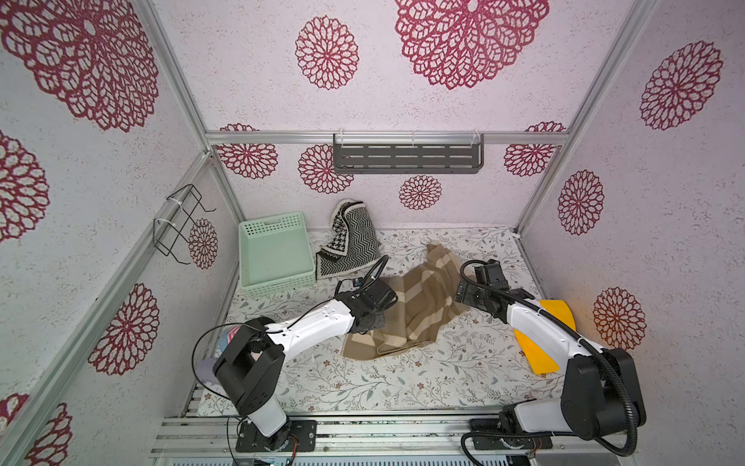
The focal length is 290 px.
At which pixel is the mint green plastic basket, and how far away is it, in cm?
(280, 240), 123.1 cm
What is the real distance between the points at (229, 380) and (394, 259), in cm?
77.6
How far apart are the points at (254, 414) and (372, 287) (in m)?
0.35
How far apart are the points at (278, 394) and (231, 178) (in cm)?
77.2
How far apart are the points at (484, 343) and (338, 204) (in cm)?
72.4
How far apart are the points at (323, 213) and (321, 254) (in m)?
0.18
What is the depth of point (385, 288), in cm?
68.3
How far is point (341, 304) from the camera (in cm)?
60.5
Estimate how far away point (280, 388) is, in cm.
83.5
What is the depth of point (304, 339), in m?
0.50
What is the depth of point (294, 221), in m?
1.23
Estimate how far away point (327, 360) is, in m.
0.89
